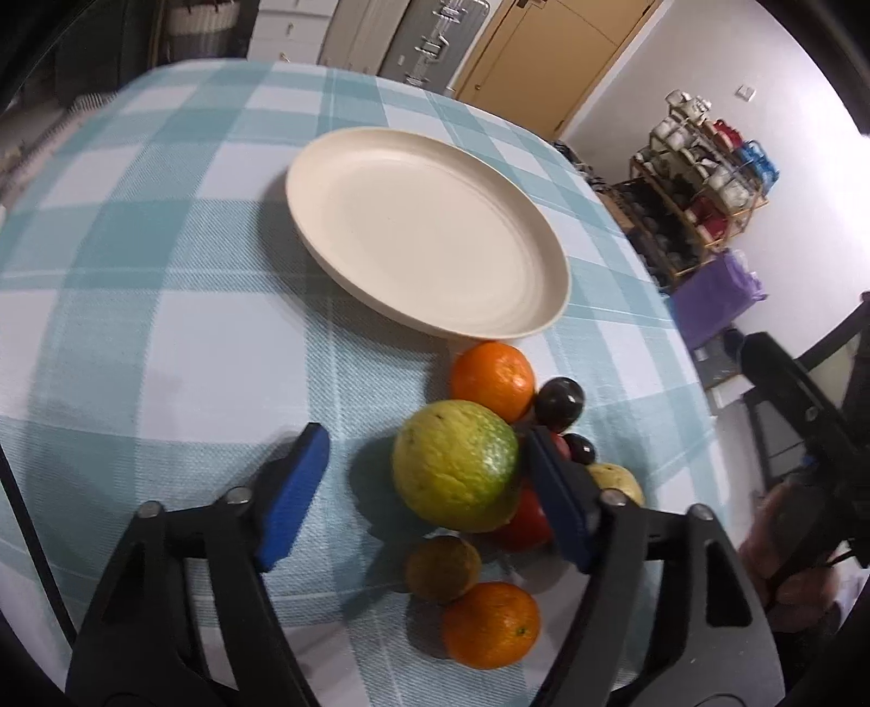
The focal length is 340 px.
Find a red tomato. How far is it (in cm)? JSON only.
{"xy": [527, 531], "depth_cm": 12.2}
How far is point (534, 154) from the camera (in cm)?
52.1
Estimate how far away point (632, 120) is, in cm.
164.4
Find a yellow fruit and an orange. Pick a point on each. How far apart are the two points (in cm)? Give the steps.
Yellow fruit: at (608, 475), depth ≈ 12.8 cm
Orange: at (493, 374), depth ≈ 15.5 cm
Gap across the image ≈ 6.9 cm
Depth gap = 15.5 − 12.8 = 2.7 cm
Straight-line distance = √(gap across the image² + depth gap²) = √(6.9² + 2.7²) = 7.4 cm
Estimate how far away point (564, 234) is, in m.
0.365
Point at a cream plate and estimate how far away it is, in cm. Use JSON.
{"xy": [412, 224], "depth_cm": 23.2}
